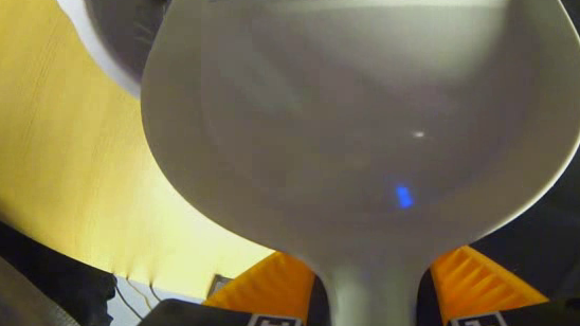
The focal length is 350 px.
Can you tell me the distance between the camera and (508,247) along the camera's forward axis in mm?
596

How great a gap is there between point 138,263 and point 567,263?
31.01 inches

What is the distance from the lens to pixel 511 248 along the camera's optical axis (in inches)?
23.25

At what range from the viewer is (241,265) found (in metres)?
0.550

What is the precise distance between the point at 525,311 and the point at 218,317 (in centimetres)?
8.2

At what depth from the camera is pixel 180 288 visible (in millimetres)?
555

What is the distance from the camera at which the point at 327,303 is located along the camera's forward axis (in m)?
0.103

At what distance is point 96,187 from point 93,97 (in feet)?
0.478

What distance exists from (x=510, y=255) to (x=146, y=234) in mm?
686

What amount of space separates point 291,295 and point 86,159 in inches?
17.07

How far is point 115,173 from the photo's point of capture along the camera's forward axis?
442 millimetres

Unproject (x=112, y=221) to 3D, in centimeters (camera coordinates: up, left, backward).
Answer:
(-11.8, 27.8, -47.2)

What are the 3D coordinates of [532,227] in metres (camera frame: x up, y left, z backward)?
(-0.178, -0.464, -0.547)

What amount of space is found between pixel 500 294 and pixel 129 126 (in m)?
0.445

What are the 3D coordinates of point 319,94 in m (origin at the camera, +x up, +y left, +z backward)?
(0.041, -0.015, -0.177)

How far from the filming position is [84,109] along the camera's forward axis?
1.307 feet

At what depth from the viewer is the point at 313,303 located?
102mm

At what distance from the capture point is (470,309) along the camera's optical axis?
0.084 meters
